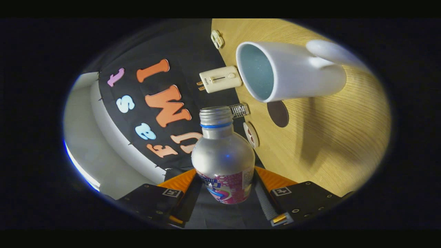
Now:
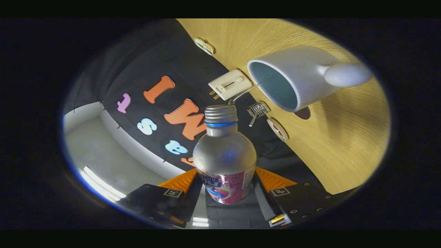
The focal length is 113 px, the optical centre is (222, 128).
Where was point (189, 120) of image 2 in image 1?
[168, 106]
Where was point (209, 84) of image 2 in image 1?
[200, 74]
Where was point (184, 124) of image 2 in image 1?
[161, 109]
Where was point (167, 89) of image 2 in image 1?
[160, 72]
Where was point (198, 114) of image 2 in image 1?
[179, 103]
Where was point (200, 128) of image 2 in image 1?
[175, 117]
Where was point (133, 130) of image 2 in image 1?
[111, 105]
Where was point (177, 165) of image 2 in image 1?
[142, 150]
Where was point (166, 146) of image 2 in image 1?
[137, 128]
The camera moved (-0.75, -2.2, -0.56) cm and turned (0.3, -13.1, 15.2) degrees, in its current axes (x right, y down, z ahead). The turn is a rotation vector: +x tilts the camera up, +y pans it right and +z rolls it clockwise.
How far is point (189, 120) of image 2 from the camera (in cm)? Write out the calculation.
Match in image 1: (168, 106)
Lens distortion: too large to triangulate
Estimated depth ~ 84.9 cm
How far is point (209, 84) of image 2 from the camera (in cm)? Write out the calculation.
Match in image 1: (200, 74)
Lens distortion: too large to triangulate
Estimated depth ~ 43.0 cm
